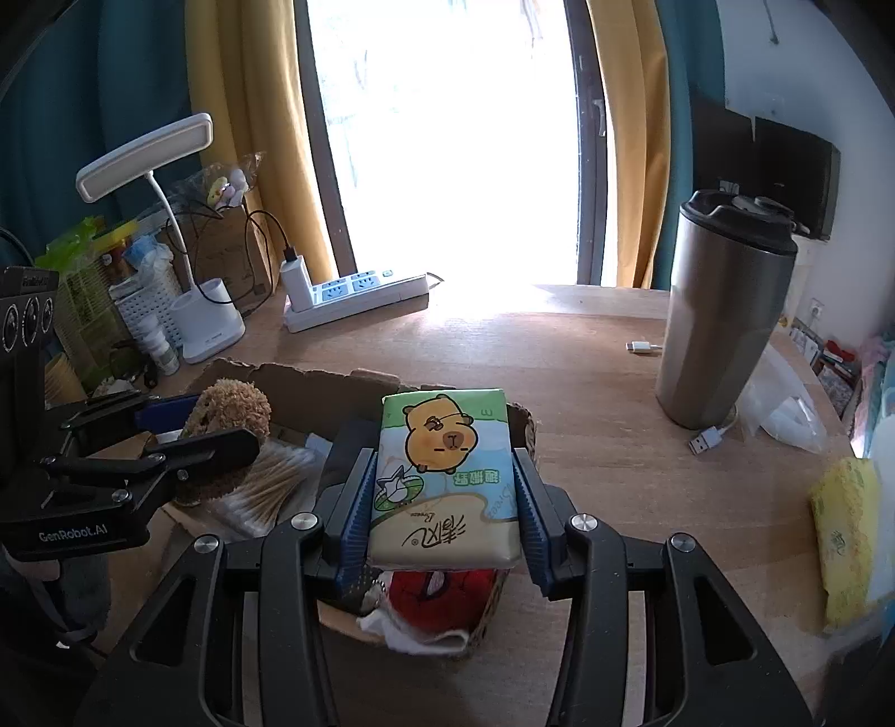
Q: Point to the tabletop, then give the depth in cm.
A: (588, 381), 27.4 cm
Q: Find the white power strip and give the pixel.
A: (358, 300)
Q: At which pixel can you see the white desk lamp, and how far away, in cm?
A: (207, 325), 40.5 cm
